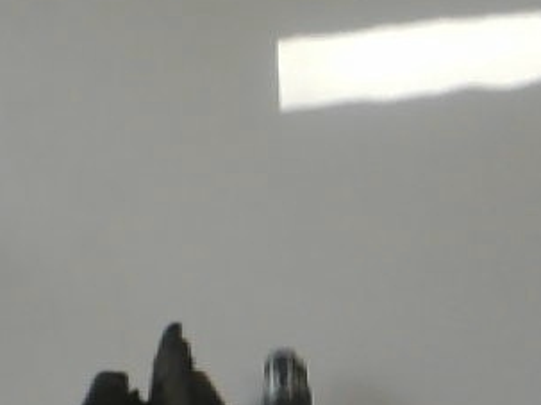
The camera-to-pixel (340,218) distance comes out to 46.1 centimeters.
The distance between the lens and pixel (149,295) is 44.0 centimeters.
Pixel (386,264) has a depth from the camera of 45.2 centimeters.
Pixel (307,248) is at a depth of 45.4 centimeters.
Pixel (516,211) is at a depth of 46.6 centimeters.
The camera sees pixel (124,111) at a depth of 48.1 centimeters.
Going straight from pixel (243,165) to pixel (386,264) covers 9.1 centimeters.
